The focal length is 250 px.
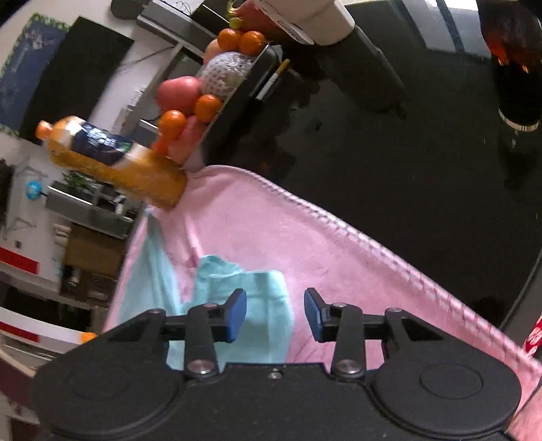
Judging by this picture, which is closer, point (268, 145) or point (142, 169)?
point (268, 145)

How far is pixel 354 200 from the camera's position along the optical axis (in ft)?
0.558

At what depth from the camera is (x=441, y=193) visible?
126 millimetres

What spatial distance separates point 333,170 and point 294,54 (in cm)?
24.7

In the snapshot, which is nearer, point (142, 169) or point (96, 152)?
point (96, 152)

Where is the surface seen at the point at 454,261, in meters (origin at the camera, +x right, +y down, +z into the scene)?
(0.096, 0.015, 0.112)

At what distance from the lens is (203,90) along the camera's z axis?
304 mm

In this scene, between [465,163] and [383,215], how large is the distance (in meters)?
0.066

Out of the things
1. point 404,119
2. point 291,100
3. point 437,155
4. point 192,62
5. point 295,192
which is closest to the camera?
point 437,155

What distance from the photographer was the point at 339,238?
16.9 centimetres

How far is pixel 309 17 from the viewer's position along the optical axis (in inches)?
8.37

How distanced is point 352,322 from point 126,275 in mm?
570

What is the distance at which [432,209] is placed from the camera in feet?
0.422

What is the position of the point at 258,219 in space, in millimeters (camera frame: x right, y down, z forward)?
(-17, -13, 236)

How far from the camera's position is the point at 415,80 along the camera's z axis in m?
0.157

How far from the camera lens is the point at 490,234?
99 mm

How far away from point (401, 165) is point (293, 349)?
14.8cm

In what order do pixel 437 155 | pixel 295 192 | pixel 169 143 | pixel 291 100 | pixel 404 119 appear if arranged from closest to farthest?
1. pixel 437 155
2. pixel 404 119
3. pixel 295 192
4. pixel 291 100
5. pixel 169 143

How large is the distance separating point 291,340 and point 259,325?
0.027 m

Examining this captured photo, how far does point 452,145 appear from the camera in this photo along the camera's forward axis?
0.126m

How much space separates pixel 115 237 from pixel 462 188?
254.8 cm

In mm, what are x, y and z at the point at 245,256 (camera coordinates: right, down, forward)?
(-29, 21, 232)

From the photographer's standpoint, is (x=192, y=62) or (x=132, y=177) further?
(x=192, y=62)
